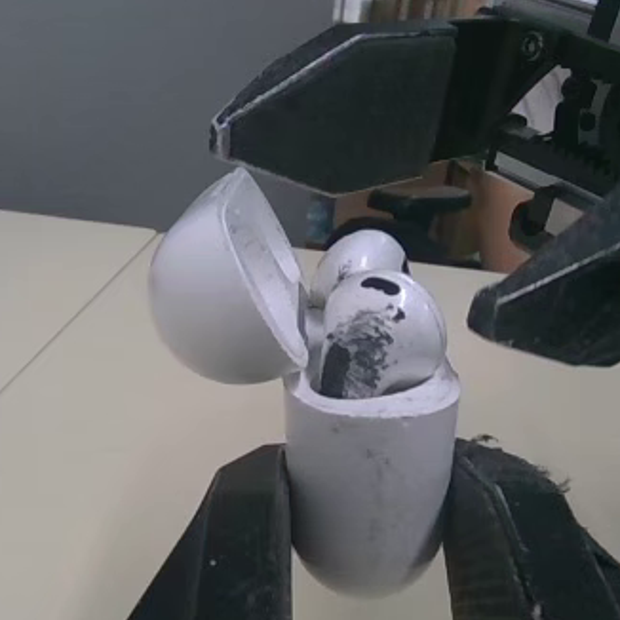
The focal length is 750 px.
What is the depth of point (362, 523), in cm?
8.2
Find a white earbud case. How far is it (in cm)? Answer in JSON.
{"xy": [366, 472], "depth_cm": 7.8}
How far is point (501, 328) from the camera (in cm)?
9.3
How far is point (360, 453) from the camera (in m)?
0.077
